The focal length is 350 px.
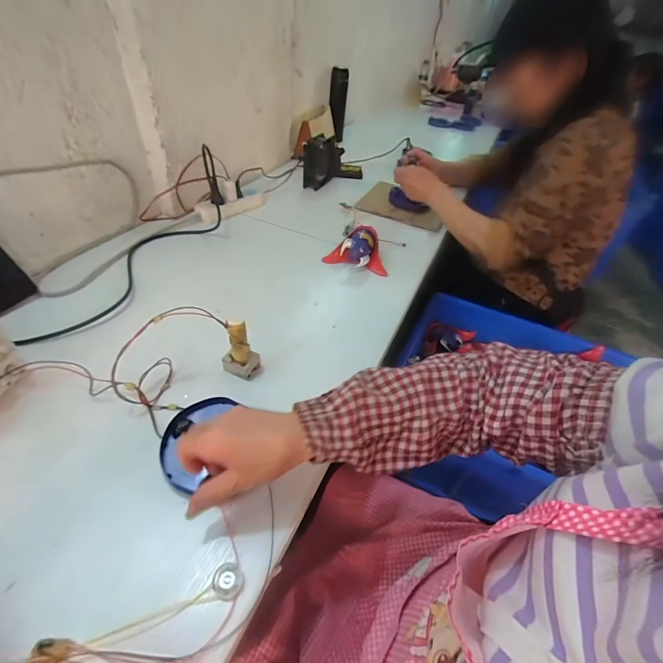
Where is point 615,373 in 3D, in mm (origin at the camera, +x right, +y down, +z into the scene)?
(220, 33, 270)

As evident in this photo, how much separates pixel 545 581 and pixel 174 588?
304 mm

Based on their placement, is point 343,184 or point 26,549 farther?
point 343,184

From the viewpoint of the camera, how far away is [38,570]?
0.314 metres

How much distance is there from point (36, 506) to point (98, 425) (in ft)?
0.302

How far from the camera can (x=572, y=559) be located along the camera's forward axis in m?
0.224

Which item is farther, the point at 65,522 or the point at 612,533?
the point at 65,522

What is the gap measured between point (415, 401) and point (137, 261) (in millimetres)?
566

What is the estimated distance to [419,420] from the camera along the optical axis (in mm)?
335

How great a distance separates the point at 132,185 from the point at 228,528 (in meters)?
0.664

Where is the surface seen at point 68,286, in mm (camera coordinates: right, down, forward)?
(-442, -75, 587)

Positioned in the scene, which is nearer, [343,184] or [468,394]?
[468,394]

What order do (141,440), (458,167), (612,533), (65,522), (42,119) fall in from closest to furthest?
(612,533)
(65,522)
(141,440)
(42,119)
(458,167)

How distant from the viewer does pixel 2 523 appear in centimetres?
33.7

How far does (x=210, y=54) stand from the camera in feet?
2.256

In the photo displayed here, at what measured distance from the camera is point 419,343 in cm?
92.0

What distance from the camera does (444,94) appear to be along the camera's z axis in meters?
2.043

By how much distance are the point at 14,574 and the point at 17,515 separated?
5.6cm

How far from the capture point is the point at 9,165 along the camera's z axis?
52.2 cm

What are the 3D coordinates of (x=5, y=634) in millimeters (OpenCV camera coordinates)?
(-258, 240, 276)

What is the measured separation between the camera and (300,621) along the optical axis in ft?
1.481

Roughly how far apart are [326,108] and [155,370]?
1077 millimetres

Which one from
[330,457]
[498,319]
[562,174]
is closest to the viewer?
[330,457]
